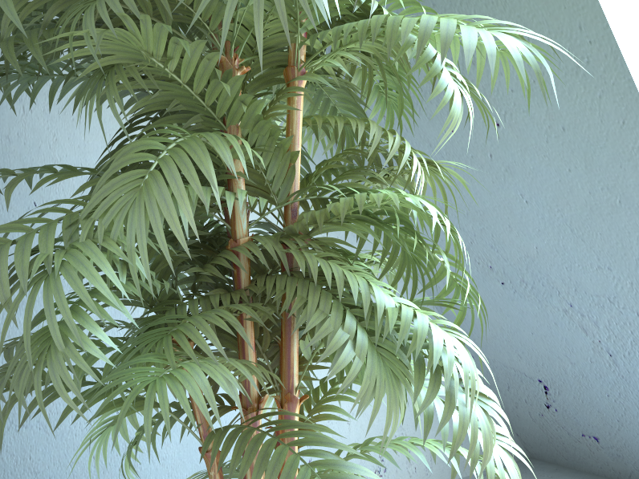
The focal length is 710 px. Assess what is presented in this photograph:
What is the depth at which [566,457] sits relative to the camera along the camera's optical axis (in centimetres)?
280

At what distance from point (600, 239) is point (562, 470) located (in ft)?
4.20

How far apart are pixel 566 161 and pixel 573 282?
0.44m

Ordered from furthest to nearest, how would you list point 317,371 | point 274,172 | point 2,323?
point 317,371
point 2,323
point 274,172

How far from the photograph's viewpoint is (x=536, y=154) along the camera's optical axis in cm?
189

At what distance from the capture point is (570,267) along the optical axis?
209cm

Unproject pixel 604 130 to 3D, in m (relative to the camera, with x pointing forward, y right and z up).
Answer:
(1.70, 0.68, 0.26)

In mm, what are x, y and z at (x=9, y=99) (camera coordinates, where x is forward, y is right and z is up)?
(1216, -526, 238)

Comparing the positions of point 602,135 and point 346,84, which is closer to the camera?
point 346,84

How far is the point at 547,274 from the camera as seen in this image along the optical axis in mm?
2172

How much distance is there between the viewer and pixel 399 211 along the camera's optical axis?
105cm

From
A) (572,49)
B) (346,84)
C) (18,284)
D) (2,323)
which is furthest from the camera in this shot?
(2,323)

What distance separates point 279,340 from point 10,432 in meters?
1.12

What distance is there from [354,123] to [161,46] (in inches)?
14.2

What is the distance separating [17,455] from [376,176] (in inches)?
51.7

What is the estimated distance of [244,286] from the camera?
103cm

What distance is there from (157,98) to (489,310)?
70.4 inches

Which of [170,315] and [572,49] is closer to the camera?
[170,315]

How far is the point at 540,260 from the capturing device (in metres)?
2.15

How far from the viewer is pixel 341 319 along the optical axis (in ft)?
2.95

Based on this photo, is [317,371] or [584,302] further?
[317,371]

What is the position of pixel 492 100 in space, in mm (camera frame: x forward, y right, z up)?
(1878, 452, 363)

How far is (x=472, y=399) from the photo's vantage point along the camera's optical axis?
0.82m
